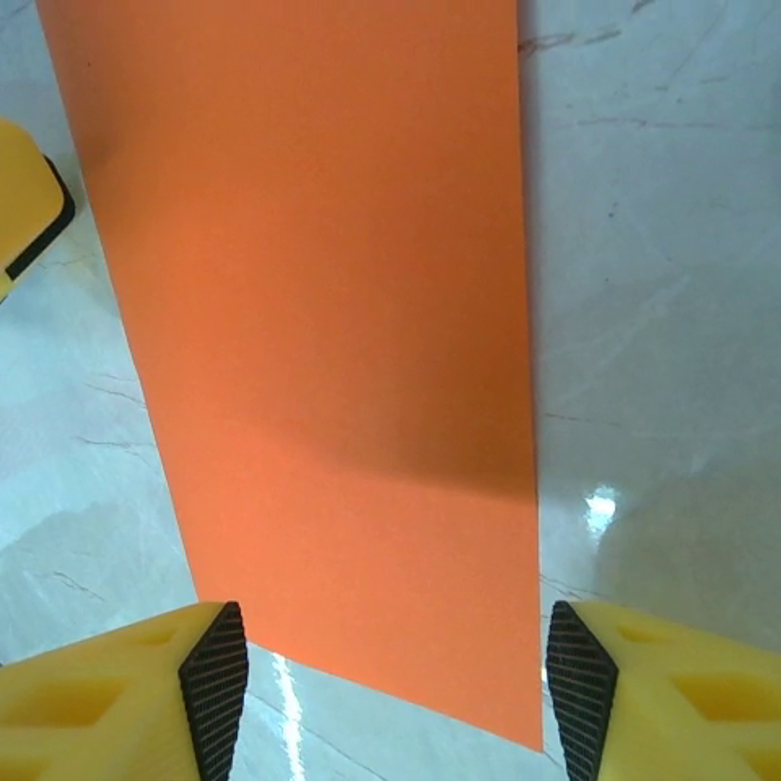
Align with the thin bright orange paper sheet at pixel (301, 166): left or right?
left

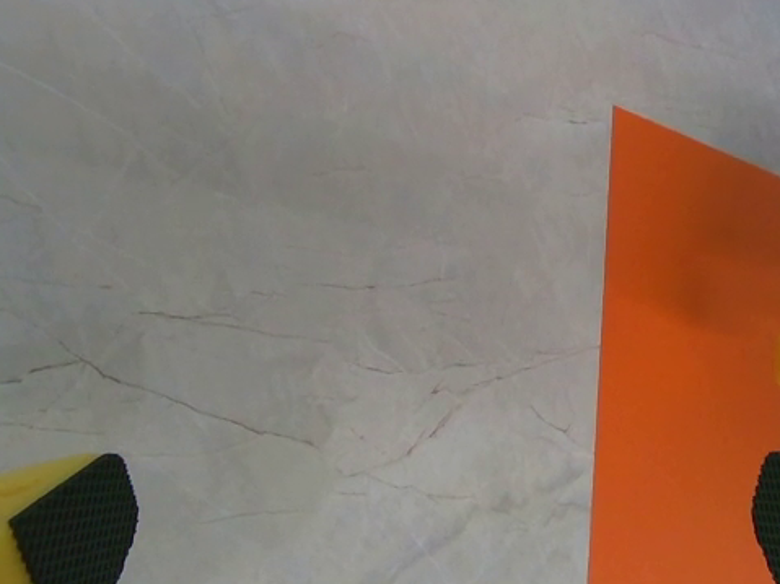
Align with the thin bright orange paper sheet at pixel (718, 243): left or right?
right

